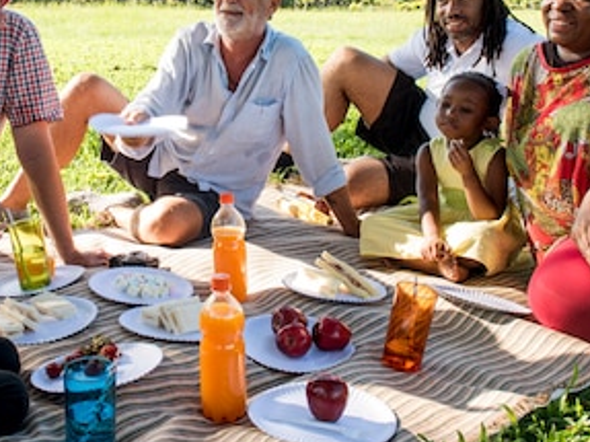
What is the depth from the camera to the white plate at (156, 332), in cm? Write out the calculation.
Edges: (118, 317), (201, 335)
Real span parallel to the image plane ≈ 30.7 cm
Span in the image = √((201 - 118)² + (335 - 317)²) = 85 px
Focal length ≈ 860 px
Distance = focal length × real span / span in the image = 860 × 30.7 / 85 = 310.6 cm
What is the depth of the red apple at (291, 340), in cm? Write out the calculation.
Edges: (275, 340), (312, 340)
Real span parallel to the image plane ≈ 12.5 cm
Span in the image = 312 - 275 = 37 px
Distance = focal length × real span / span in the image = 860 × 12.5 / 37 = 290.5 cm
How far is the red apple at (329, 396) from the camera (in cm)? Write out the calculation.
Edges: (327, 375), (327, 423)
Real span parallel to the image plane ≈ 13.7 cm
Span in the image = 423 - 375 = 48 px
Distance = focal length × real span / span in the image = 860 × 13.7 / 48 = 245.5 cm
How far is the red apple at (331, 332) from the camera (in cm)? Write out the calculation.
Edges: (311, 334), (351, 334)
Real span parallel to the image plane ≈ 13.7 cm
Span in the image = 351 - 311 = 40 px
Distance = focal length × real span / span in the image = 860 × 13.7 / 40 = 294.6 cm
